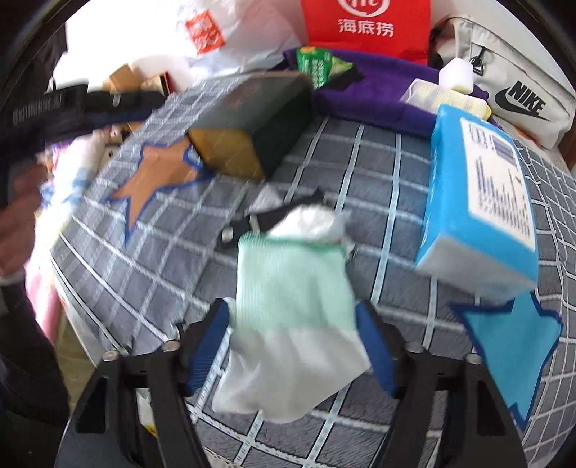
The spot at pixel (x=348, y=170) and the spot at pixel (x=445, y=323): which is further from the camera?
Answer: the spot at pixel (x=348, y=170)
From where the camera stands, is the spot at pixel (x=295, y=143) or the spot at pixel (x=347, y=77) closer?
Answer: the spot at pixel (x=295, y=143)
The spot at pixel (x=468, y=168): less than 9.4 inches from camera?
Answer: yes
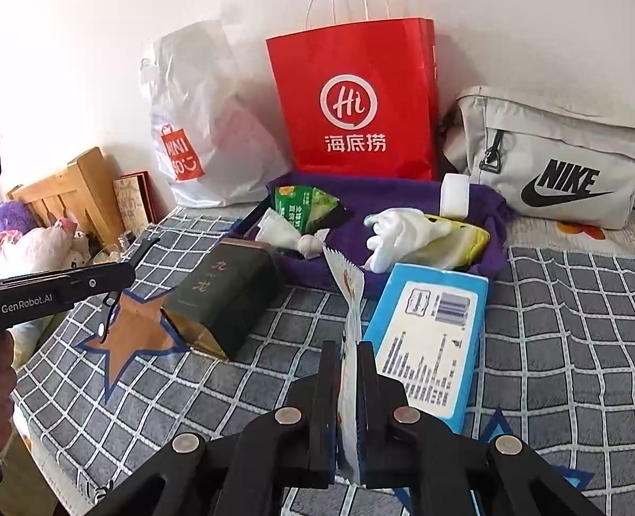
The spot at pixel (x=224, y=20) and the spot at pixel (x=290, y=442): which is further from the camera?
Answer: the spot at pixel (x=224, y=20)
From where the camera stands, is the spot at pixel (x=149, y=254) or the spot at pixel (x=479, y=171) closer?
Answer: the spot at pixel (x=479, y=171)
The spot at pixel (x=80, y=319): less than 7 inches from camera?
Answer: no
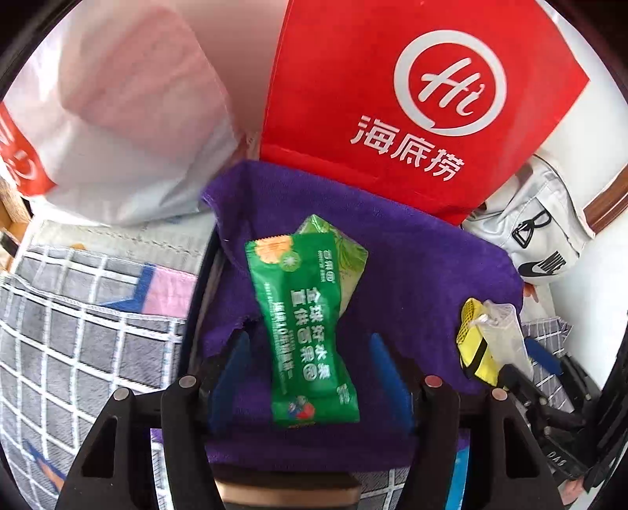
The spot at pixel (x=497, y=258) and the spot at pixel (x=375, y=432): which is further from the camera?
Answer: the spot at pixel (x=497, y=258)
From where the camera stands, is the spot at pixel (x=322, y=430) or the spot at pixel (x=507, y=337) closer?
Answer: the spot at pixel (x=322, y=430)
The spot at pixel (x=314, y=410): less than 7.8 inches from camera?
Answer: yes
